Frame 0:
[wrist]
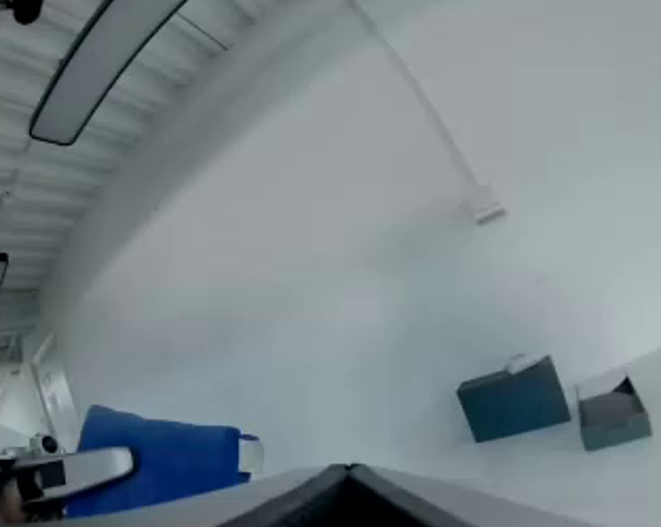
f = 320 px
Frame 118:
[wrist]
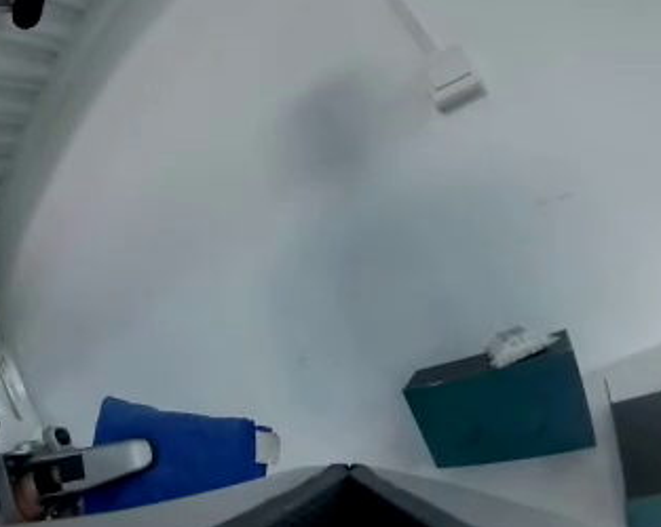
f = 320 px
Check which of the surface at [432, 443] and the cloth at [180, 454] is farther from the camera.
surface at [432, 443]
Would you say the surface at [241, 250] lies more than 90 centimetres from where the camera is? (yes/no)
no
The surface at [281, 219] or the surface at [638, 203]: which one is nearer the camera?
surface at [638, 203]
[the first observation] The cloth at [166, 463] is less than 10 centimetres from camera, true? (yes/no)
no
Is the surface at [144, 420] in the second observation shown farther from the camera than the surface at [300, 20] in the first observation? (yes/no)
no
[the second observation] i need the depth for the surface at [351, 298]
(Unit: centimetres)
62.6
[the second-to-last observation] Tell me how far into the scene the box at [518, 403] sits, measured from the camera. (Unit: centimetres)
60.9
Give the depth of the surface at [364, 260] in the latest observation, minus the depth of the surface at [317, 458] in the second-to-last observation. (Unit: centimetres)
-42.4
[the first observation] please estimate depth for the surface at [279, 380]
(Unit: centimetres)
112.1
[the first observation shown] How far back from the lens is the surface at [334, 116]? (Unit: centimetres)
108.2
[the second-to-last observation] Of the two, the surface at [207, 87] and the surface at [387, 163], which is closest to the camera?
surface at [387, 163]
